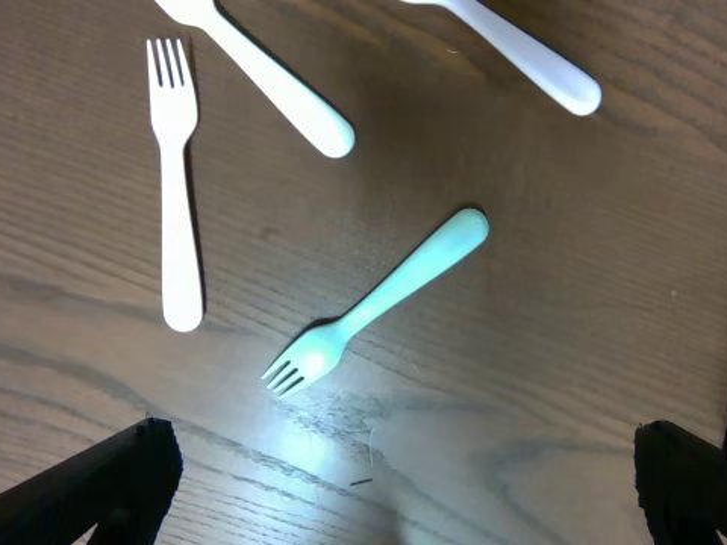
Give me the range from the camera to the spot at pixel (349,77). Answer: approximately 283 mm
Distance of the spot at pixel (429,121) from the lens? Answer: approximately 282 mm
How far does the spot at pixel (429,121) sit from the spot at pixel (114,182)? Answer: approximately 185 mm
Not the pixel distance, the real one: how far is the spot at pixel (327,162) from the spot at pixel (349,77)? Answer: approximately 50 mm
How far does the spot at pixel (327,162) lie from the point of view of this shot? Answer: approximately 286 mm
